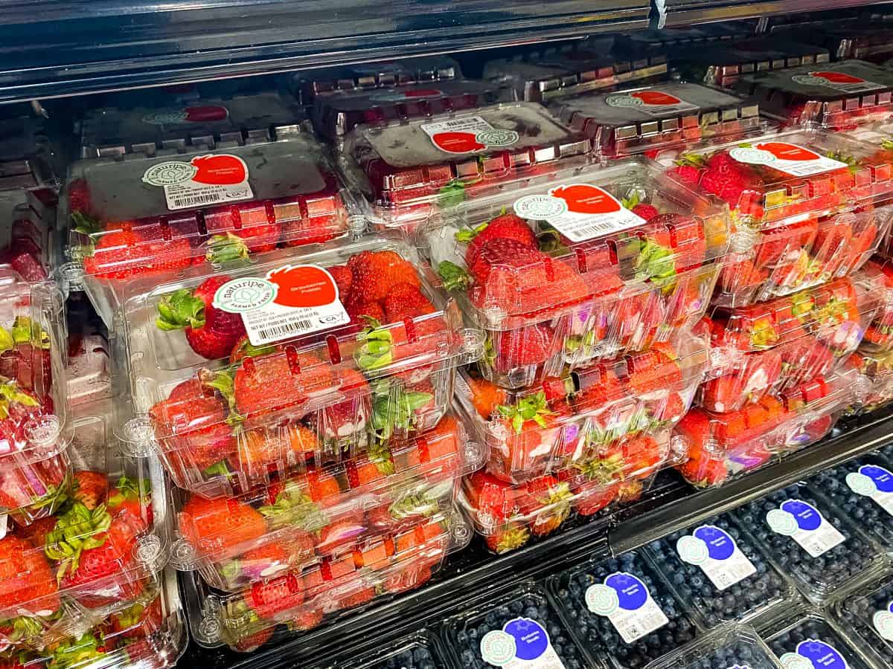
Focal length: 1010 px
**Question:** what's the real distance the strawberry at x=201, y=320 to the white sticker on container at x=283, y=302
Measure in m. Return JSON.
**Answer:** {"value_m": 0.044}

**Question:** what's the real distance the point at x=487, y=409 to the green strawberry calyx at x=76, y=535
Measure in m. Return JSON.
**Answer:** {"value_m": 0.246}

**Question:** what's the real distance the plastic clamshell container at x=295, y=366 to the blueberry package at x=719, y=574
Measure in m. Return JSON.
**Answer:** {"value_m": 0.392}

**Question:** what's the real distance the point at x=807, y=444 to the point at x=7, y=161
Measure in m. Return JSON.
**Answer:** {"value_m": 0.646}

**Question:** Tell me the distance from the viewpoint to the plastic clamshell container at x=295, y=366. Measure in m. Return JSON.
**Answer:** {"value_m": 0.523}

